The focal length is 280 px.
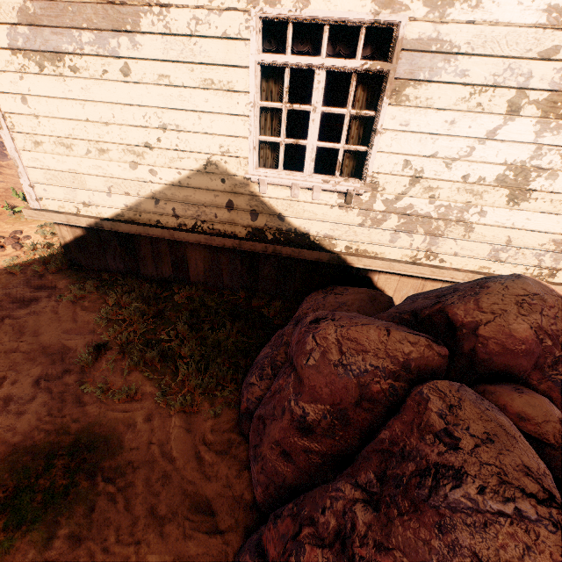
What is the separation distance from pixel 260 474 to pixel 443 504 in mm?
1313

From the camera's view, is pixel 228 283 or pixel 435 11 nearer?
pixel 435 11

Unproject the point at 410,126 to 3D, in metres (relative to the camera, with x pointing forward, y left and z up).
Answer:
(2.87, -1.32, 1.58)

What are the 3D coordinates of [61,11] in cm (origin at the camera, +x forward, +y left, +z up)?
(288, 225, 276)

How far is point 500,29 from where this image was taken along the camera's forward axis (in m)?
2.41

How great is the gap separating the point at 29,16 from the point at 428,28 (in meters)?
4.00

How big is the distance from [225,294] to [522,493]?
3977mm

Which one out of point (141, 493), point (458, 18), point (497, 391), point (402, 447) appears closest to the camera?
point (402, 447)

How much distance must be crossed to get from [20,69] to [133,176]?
61.2 inches

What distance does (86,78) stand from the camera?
10.4 ft

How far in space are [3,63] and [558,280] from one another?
7040 mm

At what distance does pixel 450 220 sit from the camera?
330 cm

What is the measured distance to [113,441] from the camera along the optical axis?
2543 mm

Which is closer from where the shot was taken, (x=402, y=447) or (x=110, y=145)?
(x=402, y=447)

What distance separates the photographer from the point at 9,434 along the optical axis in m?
2.52

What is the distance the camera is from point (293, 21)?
263 centimetres

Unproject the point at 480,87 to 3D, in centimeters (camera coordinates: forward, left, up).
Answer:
(263, -187, 181)

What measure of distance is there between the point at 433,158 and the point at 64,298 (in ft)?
16.8

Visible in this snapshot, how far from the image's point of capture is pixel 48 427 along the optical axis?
2.60m

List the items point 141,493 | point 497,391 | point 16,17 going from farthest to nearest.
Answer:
point 16,17
point 141,493
point 497,391

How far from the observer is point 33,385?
9.66 ft

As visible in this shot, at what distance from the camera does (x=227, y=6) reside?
8.61 feet

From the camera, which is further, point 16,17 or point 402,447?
point 16,17
